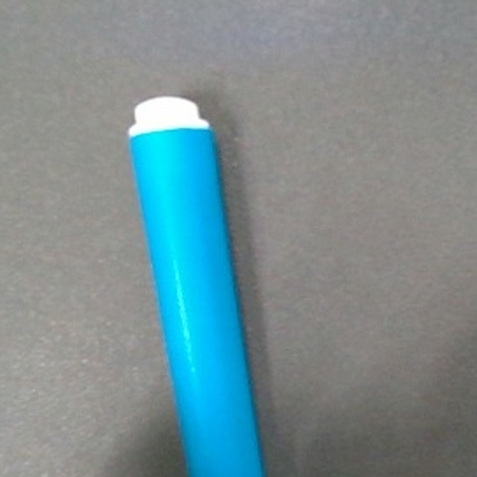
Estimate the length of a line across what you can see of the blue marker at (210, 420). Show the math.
True size ≈ 1.4 cm
Opposite edges: (181, 426), (254, 413)
Apparent size = √((254 - 181)² + (426 - 413)²) = 74 px
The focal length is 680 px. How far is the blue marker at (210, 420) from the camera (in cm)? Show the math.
Distance from the camera = focal length × true size / apparent size = 680 × 1.4 / 74 = 12.9 cm
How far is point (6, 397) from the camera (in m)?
0.147
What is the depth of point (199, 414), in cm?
13.2
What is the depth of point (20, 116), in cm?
13.7
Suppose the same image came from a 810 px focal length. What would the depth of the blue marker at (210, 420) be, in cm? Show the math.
Distance from the camera = focal length × true size / apparent size = 810 × 1.4 / 74 = 15.3 cm
